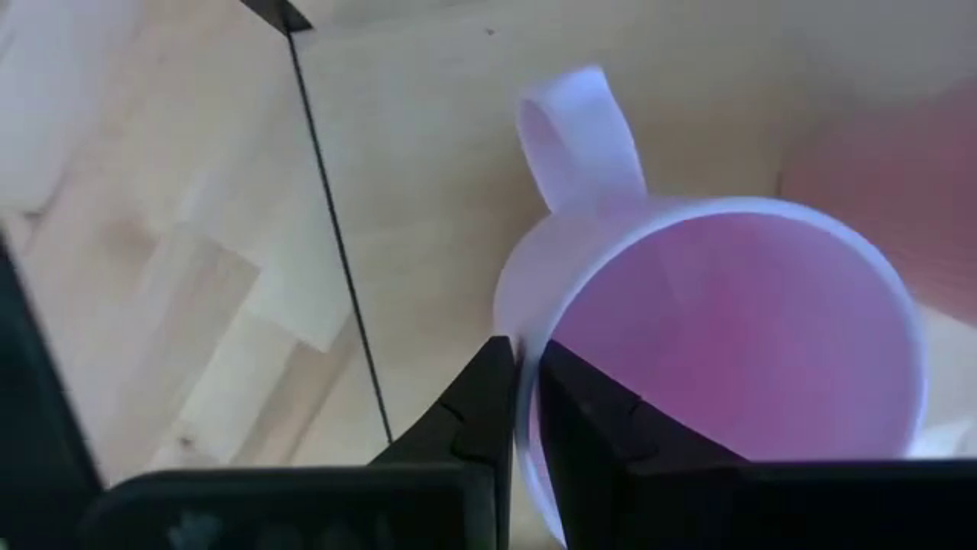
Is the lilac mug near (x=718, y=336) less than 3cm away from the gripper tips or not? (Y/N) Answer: N
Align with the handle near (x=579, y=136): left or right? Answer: Right
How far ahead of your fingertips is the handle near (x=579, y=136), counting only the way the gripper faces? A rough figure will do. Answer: 4cm
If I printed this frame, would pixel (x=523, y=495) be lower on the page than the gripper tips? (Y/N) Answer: Y
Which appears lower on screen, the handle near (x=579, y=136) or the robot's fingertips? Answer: The robot's fingertips
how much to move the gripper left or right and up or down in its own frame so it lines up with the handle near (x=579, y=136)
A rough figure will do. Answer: Right 1cm / up 4cm
